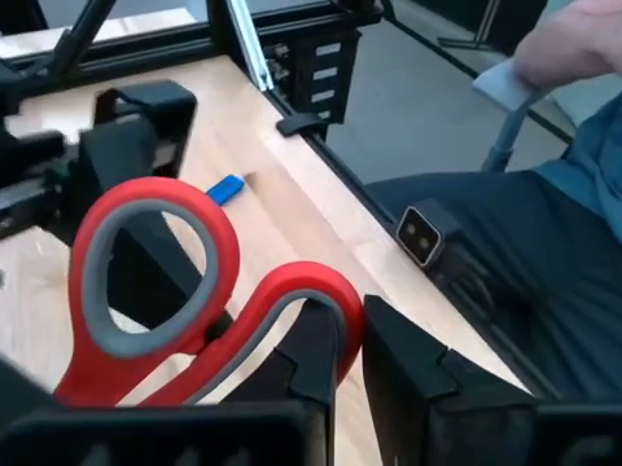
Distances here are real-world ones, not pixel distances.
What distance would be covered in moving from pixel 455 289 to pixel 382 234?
0.084 meters

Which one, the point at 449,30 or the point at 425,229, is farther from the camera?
the point at 449,30

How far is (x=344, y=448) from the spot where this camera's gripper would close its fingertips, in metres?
0.200

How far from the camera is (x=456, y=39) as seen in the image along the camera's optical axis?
2.523 meters

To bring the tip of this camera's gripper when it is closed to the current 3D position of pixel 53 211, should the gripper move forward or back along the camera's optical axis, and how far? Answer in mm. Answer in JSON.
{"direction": "forward", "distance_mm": 20}

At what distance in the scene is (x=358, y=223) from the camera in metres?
0.413

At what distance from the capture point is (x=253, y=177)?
44.6cm

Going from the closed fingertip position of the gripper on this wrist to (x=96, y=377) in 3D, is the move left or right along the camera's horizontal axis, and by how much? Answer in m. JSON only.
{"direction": "left", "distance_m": 0.058}

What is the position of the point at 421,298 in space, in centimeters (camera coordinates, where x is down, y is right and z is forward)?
(5.6, 9.4, 36.0)

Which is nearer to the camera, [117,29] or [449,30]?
[117,29]

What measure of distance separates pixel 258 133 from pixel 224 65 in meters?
0.167

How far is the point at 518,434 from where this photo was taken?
0.037 metres

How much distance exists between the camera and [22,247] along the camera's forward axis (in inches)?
14.47

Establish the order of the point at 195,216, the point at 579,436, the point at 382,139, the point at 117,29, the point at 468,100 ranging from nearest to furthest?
1. the point at 579,436
2. the point at 195,216
3. the point at 117,29
4. the point at 382,139
5. the point at 468,100

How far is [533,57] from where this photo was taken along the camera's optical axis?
2.028 ft

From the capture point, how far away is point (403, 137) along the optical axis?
188.3cm

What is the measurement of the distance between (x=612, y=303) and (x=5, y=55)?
860 mm

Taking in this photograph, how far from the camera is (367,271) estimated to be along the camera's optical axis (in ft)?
1.231

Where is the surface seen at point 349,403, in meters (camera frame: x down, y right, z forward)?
(0.118, 0.026, 0.290)

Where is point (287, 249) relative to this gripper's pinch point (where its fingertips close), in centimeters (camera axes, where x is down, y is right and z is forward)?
(-0.5, -3.1, 27.7)

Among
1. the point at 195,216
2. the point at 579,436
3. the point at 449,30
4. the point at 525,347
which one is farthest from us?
the point at 449,30

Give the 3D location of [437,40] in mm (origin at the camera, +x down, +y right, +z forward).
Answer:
(-1147, 752, 2514)

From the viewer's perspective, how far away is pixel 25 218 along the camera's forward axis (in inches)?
4.94

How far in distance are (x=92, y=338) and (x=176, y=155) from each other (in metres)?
0.090

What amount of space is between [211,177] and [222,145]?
56mm

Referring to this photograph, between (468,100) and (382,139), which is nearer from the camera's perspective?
(382,139)

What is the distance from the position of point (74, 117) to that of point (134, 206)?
495mm
